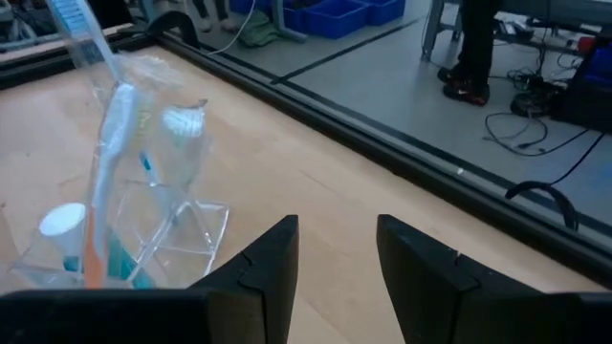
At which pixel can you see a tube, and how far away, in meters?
(64,224), 0.161 meters

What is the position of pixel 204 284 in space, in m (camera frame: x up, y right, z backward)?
(-0.021, -0.020, -0.059)

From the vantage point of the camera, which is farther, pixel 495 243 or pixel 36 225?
pixel 36 225

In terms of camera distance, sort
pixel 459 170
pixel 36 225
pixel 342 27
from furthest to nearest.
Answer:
pixel 342 27 → pixel 459 170 → pixel 36 225

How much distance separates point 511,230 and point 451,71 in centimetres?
214.2

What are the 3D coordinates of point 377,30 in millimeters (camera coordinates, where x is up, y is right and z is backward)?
(1441, 702, -3091)

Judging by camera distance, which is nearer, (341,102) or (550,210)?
(550,210)

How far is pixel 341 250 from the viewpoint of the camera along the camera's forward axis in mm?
254

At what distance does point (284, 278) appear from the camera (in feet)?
0.25

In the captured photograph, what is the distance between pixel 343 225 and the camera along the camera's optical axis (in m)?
0.27

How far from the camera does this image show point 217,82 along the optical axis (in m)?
0.48

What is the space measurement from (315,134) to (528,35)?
2524 millimetres

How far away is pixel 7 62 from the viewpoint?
51.4cm

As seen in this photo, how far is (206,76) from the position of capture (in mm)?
502

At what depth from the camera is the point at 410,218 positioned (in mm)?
277

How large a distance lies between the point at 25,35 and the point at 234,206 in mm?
2110

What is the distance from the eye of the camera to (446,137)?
5.745ft

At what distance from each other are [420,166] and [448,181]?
0.095 ft
